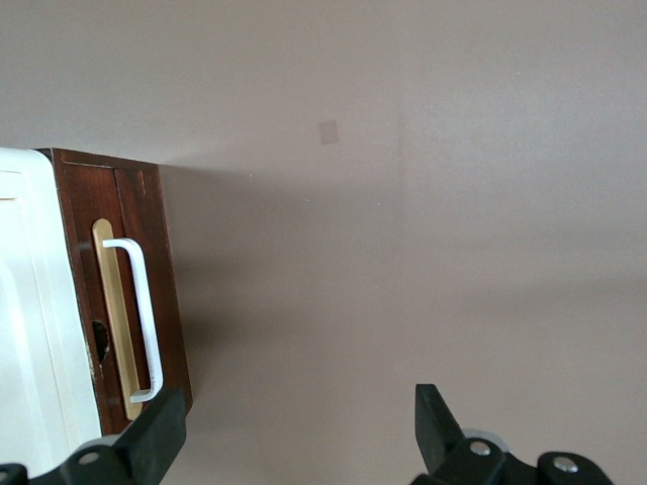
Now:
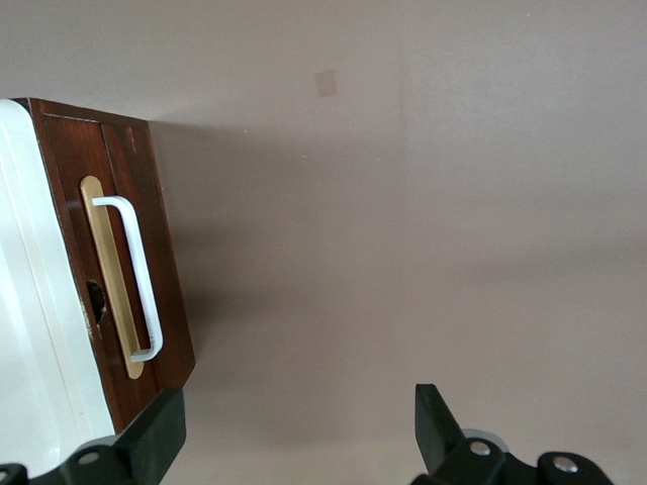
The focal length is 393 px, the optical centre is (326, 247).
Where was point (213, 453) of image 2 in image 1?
out of view
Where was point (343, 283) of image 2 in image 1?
[342, 323]
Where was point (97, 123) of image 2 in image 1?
[111, 169]
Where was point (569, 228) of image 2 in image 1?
[564, 272]
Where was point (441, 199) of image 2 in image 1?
[438, 242]
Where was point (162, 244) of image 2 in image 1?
[165, 282]
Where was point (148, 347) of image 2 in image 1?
[147, 387]
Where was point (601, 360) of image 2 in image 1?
[602, 405]
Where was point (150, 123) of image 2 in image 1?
[159, 167]
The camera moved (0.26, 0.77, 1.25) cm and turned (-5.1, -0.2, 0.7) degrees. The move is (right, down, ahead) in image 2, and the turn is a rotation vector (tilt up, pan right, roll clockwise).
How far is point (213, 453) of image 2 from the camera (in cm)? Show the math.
Same point in image 1: out of view, so can't triangulate
Depth ≈ 62.6 cm
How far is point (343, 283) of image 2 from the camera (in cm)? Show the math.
Same point in image 1: (342, 323)
Lens distortion: small
Corrected for the turn = (342, 323) rotated by (5.1, 0.2, -0.7) degrees = (344, 287)
Parallax in y = 287 - 283 = 4 px, too small to triangulate
Depth ≈ 55.7 cm
